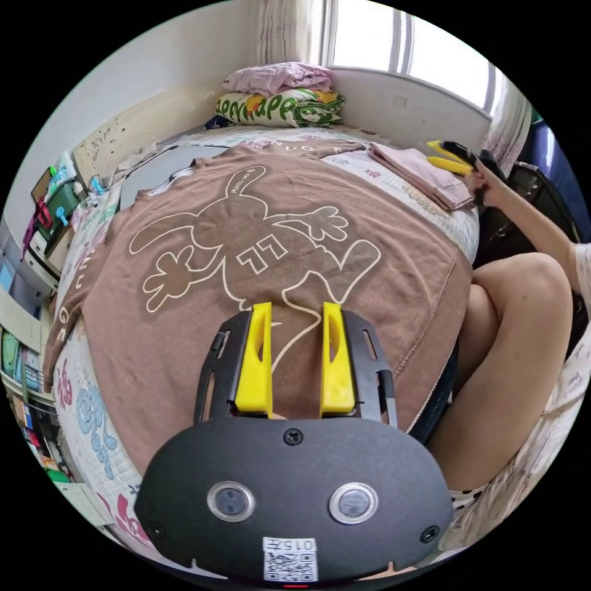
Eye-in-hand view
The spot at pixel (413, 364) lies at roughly 0.199 meters from the camera.
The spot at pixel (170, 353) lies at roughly 0.200 meters from the camera.
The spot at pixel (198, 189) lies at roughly 0.378 meters from the camera.
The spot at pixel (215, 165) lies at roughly 0.458 meters from the camera.
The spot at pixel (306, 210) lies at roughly 0.324 meters from the camera.
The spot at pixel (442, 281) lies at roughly 0.258 meters from the camera.
